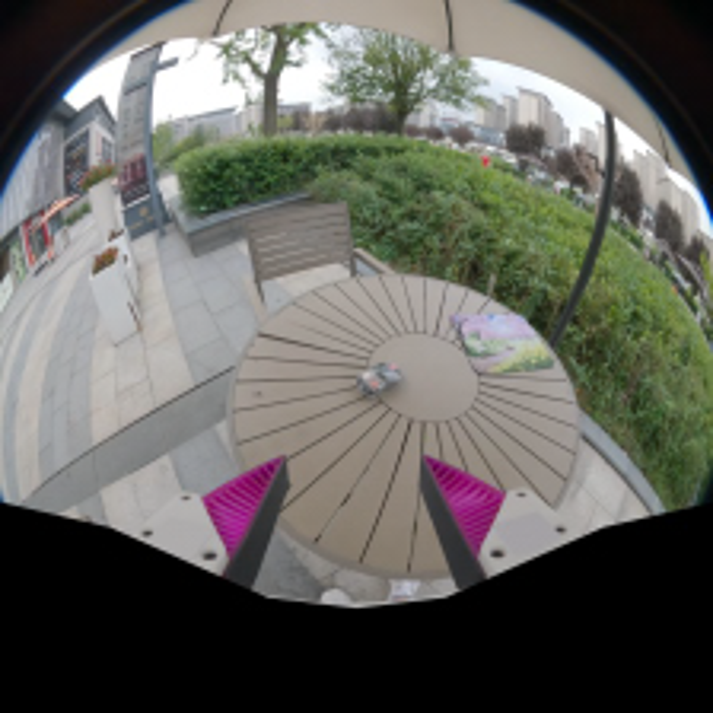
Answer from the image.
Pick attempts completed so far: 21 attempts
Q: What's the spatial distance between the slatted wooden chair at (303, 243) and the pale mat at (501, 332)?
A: 92.6cm.
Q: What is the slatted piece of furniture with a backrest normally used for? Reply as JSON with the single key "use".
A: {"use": "sitting on"}
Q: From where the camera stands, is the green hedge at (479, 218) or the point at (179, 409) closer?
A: The point at (179, 409).
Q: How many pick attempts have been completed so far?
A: So far, 21 attempts have been completed.
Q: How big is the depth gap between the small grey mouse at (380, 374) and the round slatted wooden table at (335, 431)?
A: 7.5cm.
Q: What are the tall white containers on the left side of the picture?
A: Flower planters
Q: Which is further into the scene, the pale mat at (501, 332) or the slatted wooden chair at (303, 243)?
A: The slatted wooden chair.
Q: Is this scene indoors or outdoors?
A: Outdoors, on a paved patio
